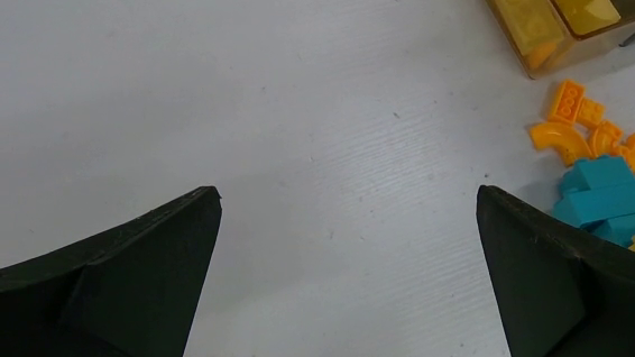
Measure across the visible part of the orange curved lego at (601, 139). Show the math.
Real size ≈ 1.9 cm
Endpoints: (590, 134), (615, 146)
Size in the image = √((615 − 590)² + (146 − 134)²) = 28 px
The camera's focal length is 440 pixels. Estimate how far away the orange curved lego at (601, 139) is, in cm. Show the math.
Depth = focal length × real size ÷ size in the image = 440 × 1.9 ÷ 28 = 29.9 cm
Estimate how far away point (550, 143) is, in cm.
30.1
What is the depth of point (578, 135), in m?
0.301
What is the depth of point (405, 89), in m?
0.310
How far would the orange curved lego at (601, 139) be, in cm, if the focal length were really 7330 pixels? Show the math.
Depth = focal length × real size ÷ size in the image = 7330 × 1.9 ÷ 28 = 497.4 cm
